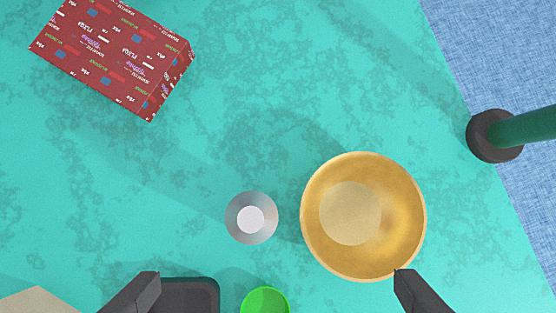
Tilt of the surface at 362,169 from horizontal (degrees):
51
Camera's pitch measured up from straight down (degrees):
9
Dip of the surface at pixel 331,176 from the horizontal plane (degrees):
48
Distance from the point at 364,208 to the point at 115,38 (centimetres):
45
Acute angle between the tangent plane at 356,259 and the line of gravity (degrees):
39
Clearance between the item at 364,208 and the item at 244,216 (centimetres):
3
